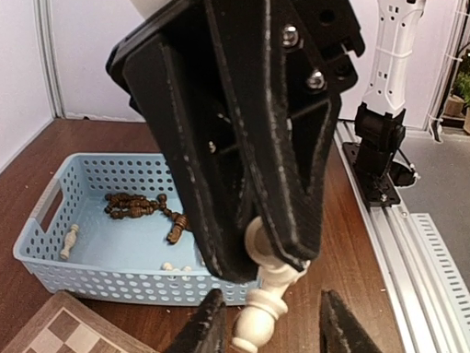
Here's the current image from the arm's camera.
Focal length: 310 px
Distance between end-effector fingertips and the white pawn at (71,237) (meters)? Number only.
0.396
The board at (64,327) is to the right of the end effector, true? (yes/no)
No.
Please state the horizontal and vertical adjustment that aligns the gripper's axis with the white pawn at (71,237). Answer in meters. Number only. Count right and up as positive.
-0.284, -0.183
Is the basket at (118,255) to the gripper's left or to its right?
left
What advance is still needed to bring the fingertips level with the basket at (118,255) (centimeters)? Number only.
20.4
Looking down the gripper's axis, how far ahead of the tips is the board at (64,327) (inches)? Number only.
2.9
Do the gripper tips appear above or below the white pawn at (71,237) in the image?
Below.
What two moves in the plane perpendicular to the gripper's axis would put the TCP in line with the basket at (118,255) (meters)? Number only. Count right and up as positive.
-0.209, -0.202
